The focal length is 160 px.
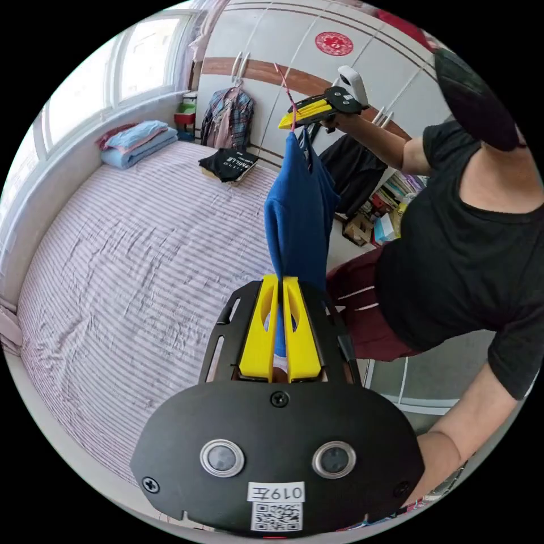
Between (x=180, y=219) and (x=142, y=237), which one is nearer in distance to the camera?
(x=142, y=237)

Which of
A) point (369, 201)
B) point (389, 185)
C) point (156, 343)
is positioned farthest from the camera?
point (369, 201)

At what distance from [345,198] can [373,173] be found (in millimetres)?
565

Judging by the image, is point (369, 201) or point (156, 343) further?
point (369, 201)

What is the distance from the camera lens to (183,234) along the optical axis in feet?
3.15

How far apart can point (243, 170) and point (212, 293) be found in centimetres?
106.9

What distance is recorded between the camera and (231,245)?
1.04m

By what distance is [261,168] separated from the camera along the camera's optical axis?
1426mm

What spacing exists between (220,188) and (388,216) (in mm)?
2712

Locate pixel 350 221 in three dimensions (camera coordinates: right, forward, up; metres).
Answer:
(1.356, 2.616, 0.982)

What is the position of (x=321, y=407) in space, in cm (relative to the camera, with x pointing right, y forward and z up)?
(1.7, 4.5, -4.7)

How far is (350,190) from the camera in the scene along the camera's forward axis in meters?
1.97

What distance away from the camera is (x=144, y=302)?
737mm

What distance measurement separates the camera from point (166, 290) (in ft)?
2.64

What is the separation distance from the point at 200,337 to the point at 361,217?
3062 millimetres

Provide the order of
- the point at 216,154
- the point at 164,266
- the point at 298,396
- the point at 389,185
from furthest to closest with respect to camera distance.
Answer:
the point at 389,185, the point at 216,154, the point at 164,266, the point at 298,396

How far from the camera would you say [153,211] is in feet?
3.08

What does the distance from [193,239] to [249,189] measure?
697 mm

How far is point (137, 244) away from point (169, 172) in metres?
0.80

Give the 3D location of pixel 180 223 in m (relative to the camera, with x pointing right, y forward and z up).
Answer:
(-0.673, 0.980, 0.368)

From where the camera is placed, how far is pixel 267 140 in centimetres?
185.3

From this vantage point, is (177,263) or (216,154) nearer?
(177,263)

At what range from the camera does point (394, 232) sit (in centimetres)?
207.2
